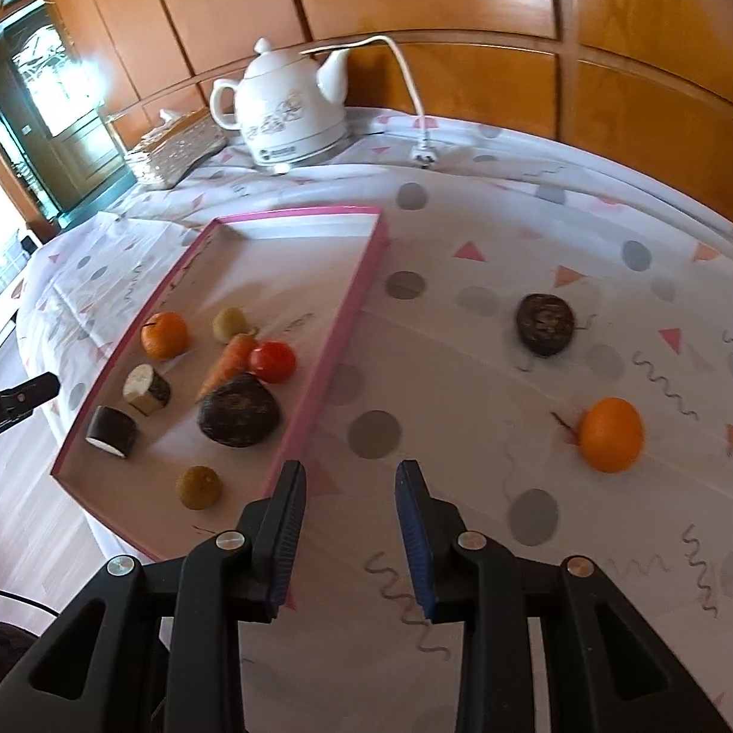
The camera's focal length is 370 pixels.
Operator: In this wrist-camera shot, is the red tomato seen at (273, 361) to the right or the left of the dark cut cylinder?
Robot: right
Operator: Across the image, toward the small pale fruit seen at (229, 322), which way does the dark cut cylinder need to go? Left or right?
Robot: right
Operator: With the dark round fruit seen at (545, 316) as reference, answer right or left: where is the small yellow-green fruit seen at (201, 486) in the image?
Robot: left
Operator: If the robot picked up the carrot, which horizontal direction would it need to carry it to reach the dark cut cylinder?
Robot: left
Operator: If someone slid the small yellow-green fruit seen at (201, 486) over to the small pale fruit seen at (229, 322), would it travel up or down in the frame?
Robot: up
